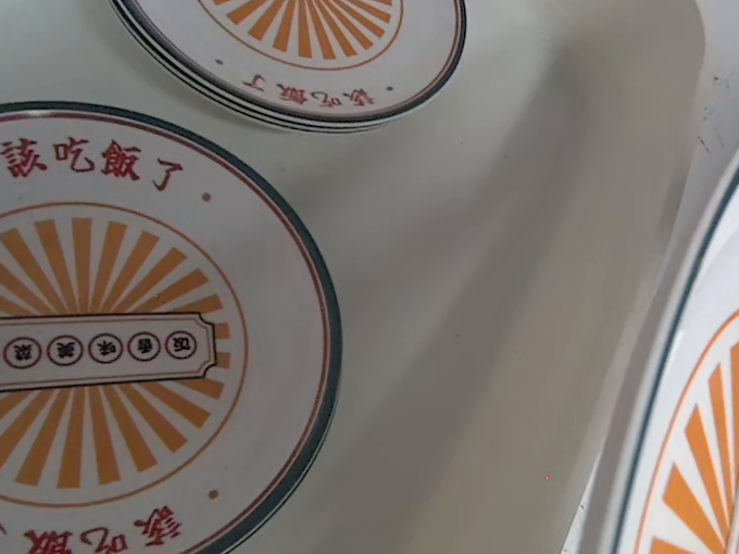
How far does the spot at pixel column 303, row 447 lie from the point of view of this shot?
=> 301 mm
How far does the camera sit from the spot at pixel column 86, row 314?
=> 313 mm
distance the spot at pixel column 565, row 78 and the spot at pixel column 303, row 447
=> 289 mm
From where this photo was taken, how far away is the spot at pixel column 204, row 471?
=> 299 mm
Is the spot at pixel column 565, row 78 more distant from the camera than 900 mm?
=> No
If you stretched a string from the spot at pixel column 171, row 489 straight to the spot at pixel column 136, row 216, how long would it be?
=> 106 mm
